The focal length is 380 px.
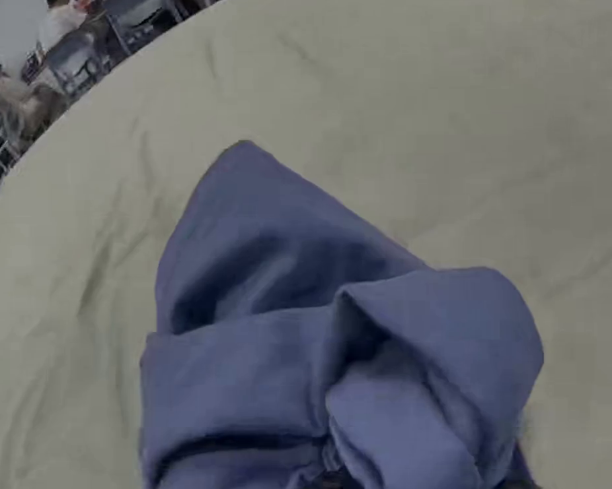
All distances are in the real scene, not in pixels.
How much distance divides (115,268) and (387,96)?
27.0 centimetres

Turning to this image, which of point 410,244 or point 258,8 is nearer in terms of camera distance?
point 410,244

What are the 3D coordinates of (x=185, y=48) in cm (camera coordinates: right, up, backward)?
(-27.2, 40.1, -71.2)

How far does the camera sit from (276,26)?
1.753 ft

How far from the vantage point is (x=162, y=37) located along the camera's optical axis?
1013mm

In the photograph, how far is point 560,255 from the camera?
0.15 m

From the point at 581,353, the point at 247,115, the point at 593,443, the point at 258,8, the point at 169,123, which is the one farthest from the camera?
the point at 258,8

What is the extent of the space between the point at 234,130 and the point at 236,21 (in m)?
0.47

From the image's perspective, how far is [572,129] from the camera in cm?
19.6

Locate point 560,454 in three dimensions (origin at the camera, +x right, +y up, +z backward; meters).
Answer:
(0.095, -0.082, -0.105)

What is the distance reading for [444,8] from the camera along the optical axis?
375mm

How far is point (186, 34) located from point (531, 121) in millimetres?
874

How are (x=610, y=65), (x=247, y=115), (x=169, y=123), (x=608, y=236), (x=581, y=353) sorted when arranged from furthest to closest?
(x=169, y=123) → (x=247, y=115) → (x=610, y=65) → (x=608, y=236) → (x=581, y=353)

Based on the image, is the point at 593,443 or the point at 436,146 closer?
the point at 593,443

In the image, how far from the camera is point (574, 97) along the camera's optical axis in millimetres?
213

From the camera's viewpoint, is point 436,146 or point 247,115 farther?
point 247,115

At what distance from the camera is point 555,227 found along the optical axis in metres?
0.16

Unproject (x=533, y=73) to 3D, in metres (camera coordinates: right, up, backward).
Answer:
(0.167, 0.146, -0.244)

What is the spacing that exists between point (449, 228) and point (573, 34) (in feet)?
0.89

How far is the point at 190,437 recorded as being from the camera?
97 millimetres

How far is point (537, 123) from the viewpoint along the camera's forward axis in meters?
0.21

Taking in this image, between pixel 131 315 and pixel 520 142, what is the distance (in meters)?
0.30

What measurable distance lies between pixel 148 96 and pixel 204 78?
15.3 cm
